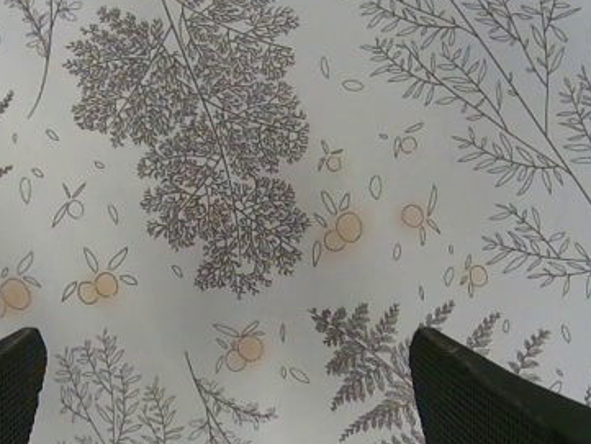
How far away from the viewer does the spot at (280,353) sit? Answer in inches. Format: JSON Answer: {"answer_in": 9.8}
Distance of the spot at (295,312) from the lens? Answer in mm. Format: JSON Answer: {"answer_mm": 247}
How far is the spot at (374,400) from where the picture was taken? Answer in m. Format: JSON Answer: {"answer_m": 0.250}
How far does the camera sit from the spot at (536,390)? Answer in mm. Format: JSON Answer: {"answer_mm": 108}
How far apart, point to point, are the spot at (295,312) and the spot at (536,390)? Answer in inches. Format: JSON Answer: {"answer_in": 5.7}
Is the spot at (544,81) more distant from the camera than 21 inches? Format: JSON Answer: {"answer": false}
